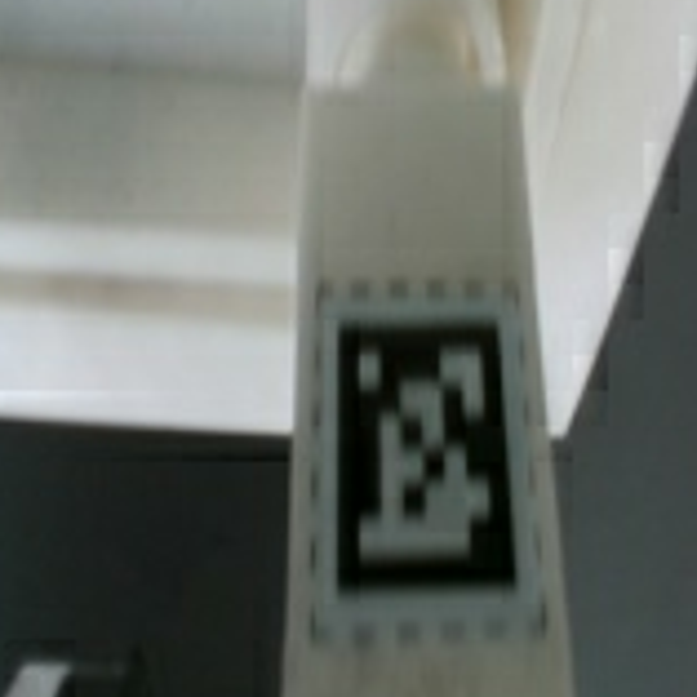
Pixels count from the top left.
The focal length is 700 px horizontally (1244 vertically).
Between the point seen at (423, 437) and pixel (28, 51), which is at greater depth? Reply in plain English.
Measured from the camera, the farther of the point seen at (423, 437) and pixel (28, 51) is pixel (28, 51).
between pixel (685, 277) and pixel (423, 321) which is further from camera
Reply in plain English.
Of the two, pixel (685, 277) and pixel (423, 321), the farther is pixel (685, 277).
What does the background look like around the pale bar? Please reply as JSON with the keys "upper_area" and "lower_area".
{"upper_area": "white and cream surfaces", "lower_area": "dark grey"}
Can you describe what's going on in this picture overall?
A pale, bar-shaped piece runs up the middle of a blurry close-up, with a black-and-white square-patterned marker on its face. Behind it are white or cream surfaces, with dark grey areas below and to the right.
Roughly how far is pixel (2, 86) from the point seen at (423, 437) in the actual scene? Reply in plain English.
The estimated distance from the point seen at (423, 437) to pixel (2, 86) is 0.096 meters.
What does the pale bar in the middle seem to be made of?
Possibly light wood or plastic; it's too blurry to be sure.
